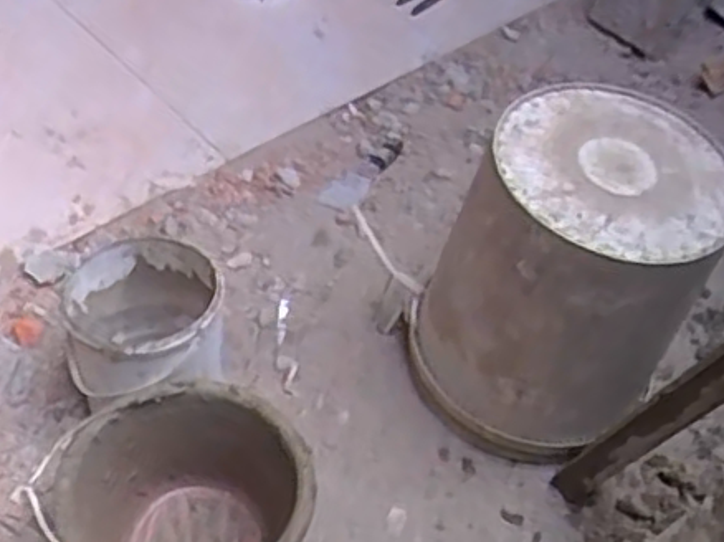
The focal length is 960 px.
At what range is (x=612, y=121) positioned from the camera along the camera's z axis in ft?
3.379

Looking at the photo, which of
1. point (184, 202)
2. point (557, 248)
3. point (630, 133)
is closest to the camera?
point (557, 248)

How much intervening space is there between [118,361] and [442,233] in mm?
513

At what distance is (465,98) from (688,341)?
51.6cm

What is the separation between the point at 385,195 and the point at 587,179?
19.47 inches

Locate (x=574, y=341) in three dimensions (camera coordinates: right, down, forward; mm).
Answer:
(214, 71, 970)

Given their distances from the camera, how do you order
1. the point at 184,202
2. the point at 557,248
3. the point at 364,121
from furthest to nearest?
the point at 364,121 > the point at 184,202 > the point at 557,248

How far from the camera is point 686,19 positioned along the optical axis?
5.136 ft

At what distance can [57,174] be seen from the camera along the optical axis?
143.2 centimetres

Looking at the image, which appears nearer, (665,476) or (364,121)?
(665,476)

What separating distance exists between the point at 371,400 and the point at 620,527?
322 millimetres

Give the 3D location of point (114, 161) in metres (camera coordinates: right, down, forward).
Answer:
(-0.367, -0.163, 1.420)

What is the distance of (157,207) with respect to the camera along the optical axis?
1.361 metres

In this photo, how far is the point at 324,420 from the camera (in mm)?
1162

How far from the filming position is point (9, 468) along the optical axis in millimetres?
1089

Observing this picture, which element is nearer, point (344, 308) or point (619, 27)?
point (344, 308)

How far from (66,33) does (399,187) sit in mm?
581

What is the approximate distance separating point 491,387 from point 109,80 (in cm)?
77.5

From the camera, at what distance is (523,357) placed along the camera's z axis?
1.015m

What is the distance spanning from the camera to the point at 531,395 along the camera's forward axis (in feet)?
3.397

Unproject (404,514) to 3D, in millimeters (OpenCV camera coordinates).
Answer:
(48, 275, 1076)

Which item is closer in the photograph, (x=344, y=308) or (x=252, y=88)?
(x=344, y=308)

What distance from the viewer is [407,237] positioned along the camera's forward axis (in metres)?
1.354
